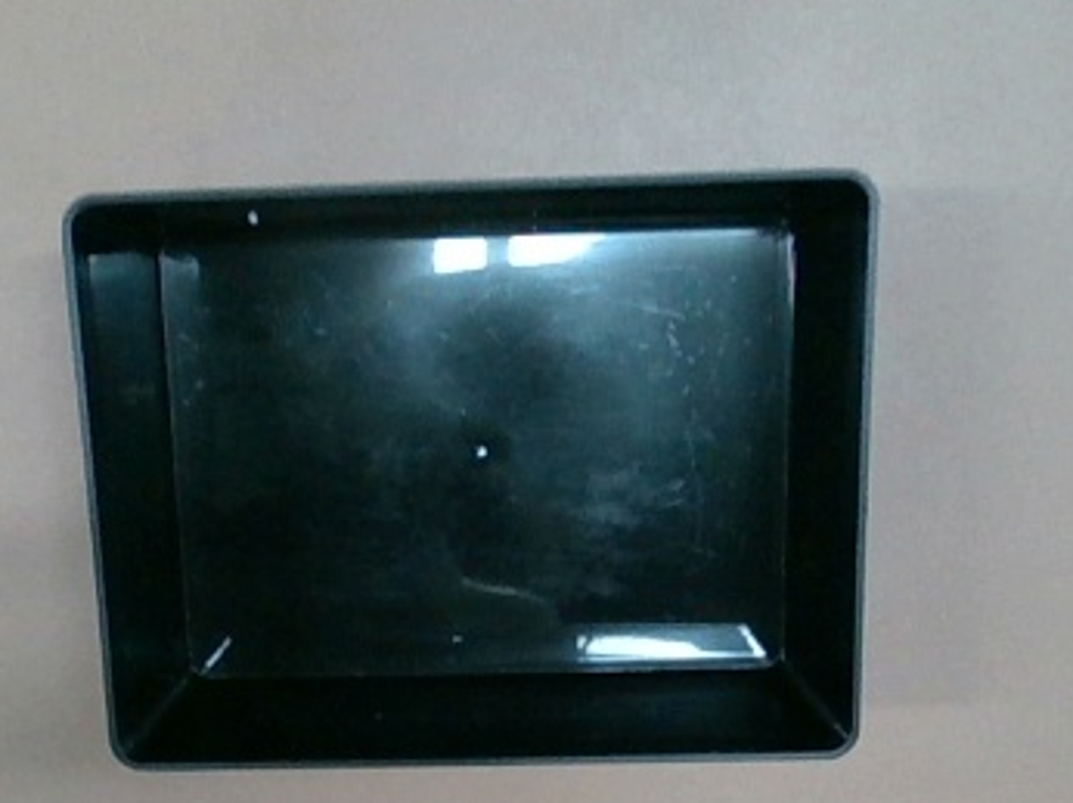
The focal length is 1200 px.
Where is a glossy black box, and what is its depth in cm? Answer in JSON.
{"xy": [476, 472], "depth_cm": 59.3}
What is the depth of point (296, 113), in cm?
56.0
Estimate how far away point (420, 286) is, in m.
0.57
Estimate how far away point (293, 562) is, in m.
0.61
